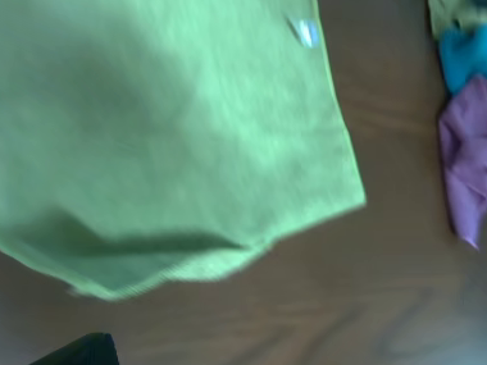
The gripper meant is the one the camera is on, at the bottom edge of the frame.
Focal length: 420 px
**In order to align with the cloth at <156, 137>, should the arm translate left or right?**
left

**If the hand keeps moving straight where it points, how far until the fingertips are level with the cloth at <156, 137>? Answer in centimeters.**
24.3

